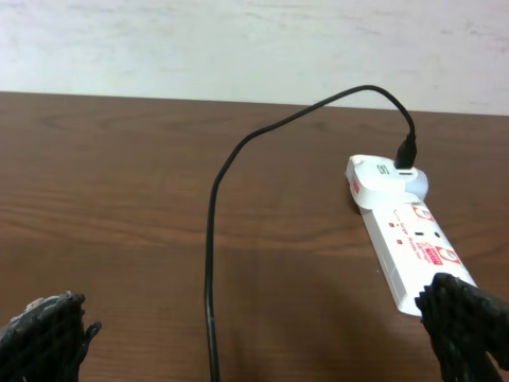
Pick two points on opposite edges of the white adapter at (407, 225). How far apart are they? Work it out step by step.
True span ≈ 6.2 cm
Endpoints: (372, 242), (432, 215)
Apparent span = sqrt((432 - 372)^2 + (242 - 215)^2) = 66 px
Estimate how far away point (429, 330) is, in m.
0.094
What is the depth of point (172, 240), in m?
0.327
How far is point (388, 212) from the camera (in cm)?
32.0
